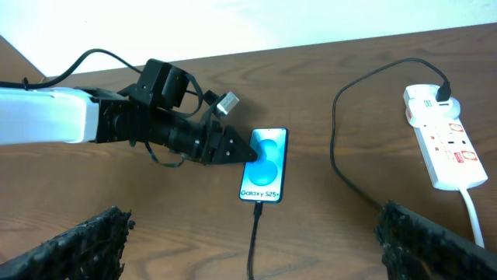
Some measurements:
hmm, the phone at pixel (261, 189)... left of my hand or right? Right.
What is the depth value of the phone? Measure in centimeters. ~44.6 cm.
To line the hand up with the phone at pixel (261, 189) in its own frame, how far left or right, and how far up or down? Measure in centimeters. 2.5 cm right, 19.5 cm down.
